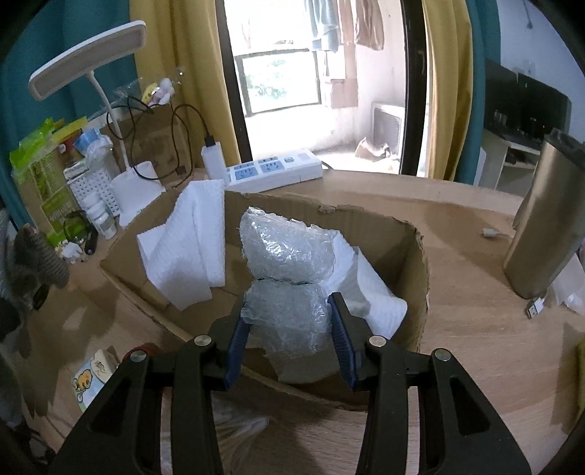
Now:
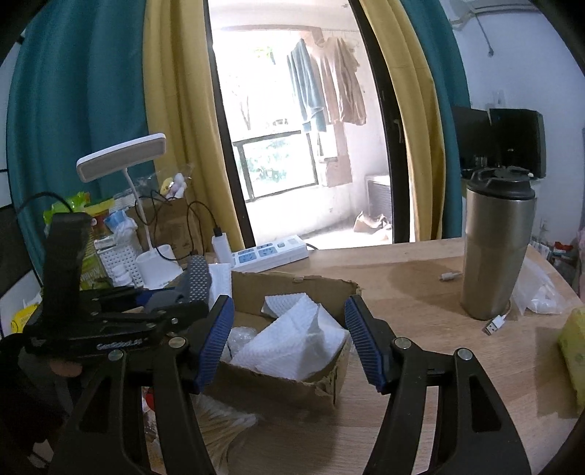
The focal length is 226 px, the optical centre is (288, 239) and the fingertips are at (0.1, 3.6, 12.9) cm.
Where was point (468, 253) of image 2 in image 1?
[529, 219]
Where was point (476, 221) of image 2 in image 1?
[548, 186]
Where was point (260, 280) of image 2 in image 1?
[267, 205]
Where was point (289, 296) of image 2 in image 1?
[315, 233]
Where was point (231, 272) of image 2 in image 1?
[225, 192]
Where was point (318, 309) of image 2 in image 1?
[356, 257]
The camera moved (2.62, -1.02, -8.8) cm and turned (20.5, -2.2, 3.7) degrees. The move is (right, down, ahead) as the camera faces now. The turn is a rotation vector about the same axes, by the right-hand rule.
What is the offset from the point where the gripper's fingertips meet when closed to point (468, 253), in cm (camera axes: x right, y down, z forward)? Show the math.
Same point in image 1: (529, 219)
Lens distortion: too large to triangulate
Estimated depth ≈ 19.6 cm
Right of the camera ≈ 20.4 cm
Down from the camera ≈ 1.6 cm
Offset = (right, down, depth) − fingertips = (20.4, 1.6, 19.6) − (0.1, 3.6, 12.9) = (20.3, -2.0, 6.7) cm
Between the fingers? no
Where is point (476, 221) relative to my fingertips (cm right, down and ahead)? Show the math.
Same point in image 1: (548, 186)
Lens distortion: too large to triangulate
Estimated depth ≈ 17.2 cm
Right of the camera ≈ 19.3 cm
Down from the camera ≈ -1.8 cm
Offset = (right, down, depth) − fingertips = (19.3, -1.8, 17.2) − (0.1, 3.6, 12.9) = (19.2, -5.4, 4.3) cm
Between the fingers? no
